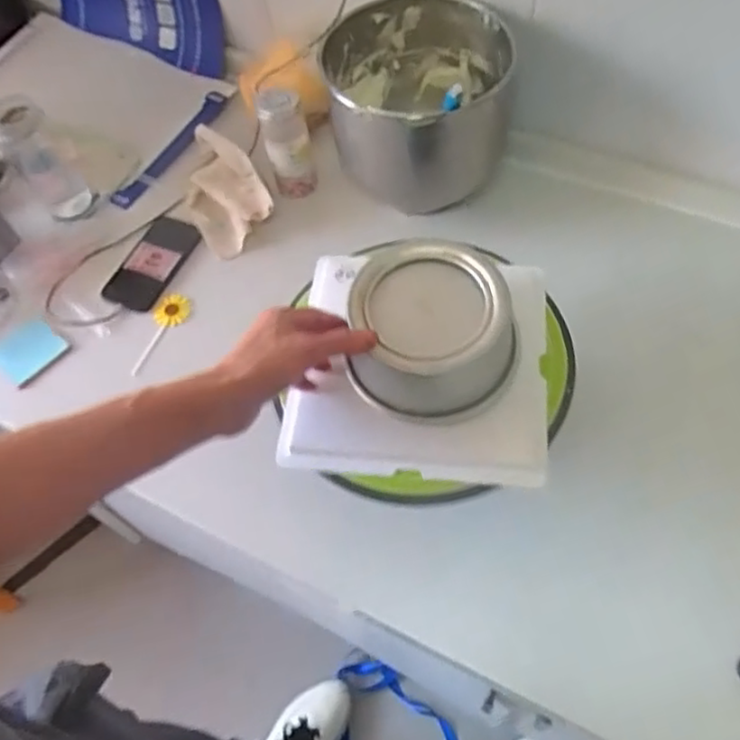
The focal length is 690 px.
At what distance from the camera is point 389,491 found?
0.62m

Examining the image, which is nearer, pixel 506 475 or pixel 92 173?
pixel 506 475

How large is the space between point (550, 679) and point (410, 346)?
0.34m

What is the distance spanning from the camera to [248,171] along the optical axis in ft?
3.04

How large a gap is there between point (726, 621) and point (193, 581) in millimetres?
1110

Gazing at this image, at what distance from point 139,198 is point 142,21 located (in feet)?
1.11

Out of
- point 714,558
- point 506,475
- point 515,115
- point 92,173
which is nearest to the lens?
point 506,475

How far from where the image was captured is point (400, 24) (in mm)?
865

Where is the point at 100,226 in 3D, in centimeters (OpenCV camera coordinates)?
(-36.7, -19.9, 95.7)

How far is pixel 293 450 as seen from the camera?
0.63m

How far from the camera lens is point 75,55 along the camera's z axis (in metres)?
1.13

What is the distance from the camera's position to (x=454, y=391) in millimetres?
615

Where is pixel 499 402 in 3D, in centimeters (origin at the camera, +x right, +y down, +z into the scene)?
(11.7, 2.8, 61.5)

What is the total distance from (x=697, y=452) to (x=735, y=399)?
8.4 centimetres

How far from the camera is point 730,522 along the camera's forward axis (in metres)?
0.68

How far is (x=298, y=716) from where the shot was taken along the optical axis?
131.2 cm

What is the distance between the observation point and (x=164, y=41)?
110.1cm

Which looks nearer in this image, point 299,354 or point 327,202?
point 299,354

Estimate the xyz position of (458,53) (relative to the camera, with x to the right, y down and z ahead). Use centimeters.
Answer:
(11.7, -41.3, 87.4)

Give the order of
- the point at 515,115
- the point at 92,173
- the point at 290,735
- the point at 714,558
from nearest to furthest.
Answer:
1. the point at 714,558
2. the point at 515,115
3. the point at 92,173
4. the point at 290,735

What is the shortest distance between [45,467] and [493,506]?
400mm

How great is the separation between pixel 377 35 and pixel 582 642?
29.01 inches

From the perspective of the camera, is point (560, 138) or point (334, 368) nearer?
point (334, 368)
